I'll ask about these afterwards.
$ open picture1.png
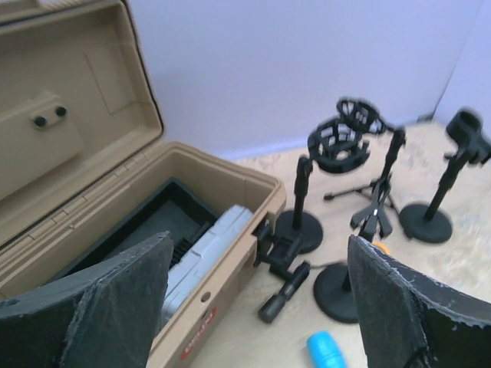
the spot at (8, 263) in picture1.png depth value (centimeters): 41.2
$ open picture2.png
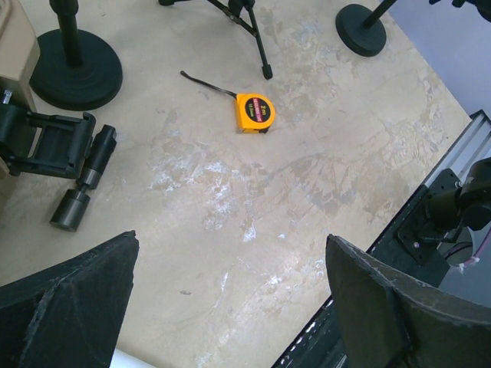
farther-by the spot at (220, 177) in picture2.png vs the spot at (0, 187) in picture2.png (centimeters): 13.3
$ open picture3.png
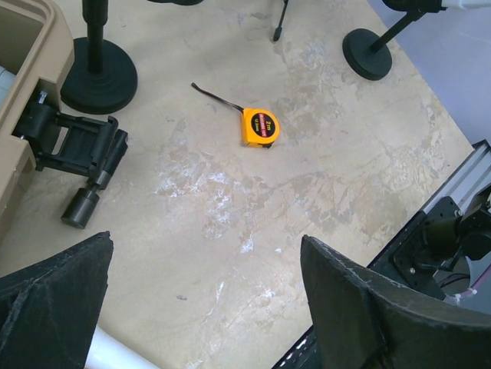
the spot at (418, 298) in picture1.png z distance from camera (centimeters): 7.7
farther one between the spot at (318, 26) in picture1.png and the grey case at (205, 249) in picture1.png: spot at (318, 26) in picture1.png
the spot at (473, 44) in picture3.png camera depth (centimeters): 65.0
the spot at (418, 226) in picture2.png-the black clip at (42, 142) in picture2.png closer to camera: black clip at (42, 142) in picture2.png
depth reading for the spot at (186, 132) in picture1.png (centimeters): 78.9
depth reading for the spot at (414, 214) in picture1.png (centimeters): 66.6
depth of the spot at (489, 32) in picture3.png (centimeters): 62.3
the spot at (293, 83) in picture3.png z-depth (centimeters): 57.0
